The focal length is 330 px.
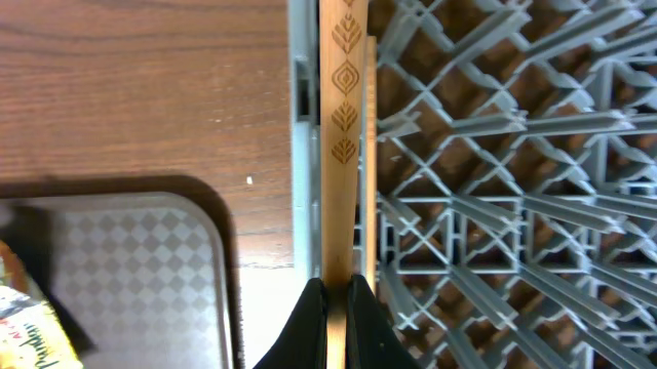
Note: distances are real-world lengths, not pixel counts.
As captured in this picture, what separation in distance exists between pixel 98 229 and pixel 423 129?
0.275 meters

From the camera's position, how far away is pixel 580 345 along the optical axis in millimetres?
259

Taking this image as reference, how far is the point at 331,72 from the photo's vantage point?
6.5 cm

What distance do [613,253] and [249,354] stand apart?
11.73 inches

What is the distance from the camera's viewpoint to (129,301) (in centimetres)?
27.9

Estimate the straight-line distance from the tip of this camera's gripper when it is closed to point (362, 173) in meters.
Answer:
0.151

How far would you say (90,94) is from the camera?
26.2 centimetres

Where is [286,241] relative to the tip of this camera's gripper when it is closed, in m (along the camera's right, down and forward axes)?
(-0.031, 0.013, 0.177)

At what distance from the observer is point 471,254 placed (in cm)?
25.3

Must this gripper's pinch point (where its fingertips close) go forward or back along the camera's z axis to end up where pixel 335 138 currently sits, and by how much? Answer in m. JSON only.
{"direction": "back", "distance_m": 0.023}

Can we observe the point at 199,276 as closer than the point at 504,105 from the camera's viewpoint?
No

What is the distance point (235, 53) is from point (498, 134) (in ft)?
0.688

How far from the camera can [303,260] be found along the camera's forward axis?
0.172 m

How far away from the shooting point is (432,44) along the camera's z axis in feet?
0.819

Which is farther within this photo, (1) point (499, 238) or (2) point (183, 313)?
(2) point (183, 313)

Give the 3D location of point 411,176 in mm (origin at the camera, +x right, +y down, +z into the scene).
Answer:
(65, -5, 253)

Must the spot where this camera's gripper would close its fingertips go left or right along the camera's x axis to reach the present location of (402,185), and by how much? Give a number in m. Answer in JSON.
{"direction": "right", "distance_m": 0.059}

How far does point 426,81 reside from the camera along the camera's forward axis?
0.827ft

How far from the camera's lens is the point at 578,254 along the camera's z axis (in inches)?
9.79

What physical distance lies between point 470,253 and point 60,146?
13.26 inches

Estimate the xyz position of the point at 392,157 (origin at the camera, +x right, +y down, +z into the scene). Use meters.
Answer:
(0.051, -0.020, 0.255)

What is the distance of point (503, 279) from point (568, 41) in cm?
17.1

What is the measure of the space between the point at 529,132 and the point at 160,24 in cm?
28.6

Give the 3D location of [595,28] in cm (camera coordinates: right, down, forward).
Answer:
(15.1, -8.7, 18.4)

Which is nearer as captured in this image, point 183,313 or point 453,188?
point 453,188
